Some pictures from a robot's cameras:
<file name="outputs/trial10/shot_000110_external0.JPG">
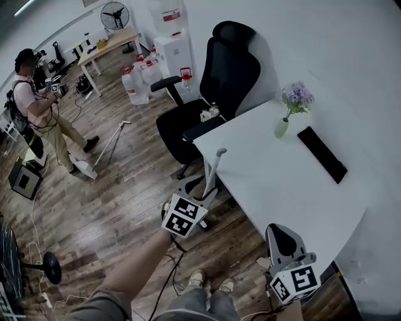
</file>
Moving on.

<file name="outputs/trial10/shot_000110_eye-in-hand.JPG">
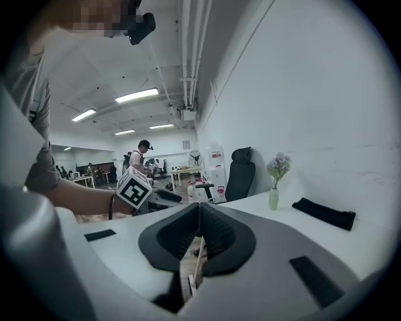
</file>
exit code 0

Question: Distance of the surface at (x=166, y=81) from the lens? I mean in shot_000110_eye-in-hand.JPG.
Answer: around 249 cm

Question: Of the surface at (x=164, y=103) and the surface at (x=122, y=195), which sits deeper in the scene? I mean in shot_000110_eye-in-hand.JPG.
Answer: the surface at (x=164, y=103)

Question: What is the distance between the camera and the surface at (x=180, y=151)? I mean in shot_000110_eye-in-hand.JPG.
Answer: around 503 cm

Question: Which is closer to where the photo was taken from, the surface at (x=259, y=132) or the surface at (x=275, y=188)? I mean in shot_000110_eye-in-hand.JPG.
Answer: the surface at (x=275, y=188)

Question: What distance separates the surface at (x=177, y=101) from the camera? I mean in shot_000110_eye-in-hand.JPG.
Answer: around 338 cm

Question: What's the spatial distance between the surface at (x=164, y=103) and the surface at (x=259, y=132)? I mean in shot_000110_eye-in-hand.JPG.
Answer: around 402 cm

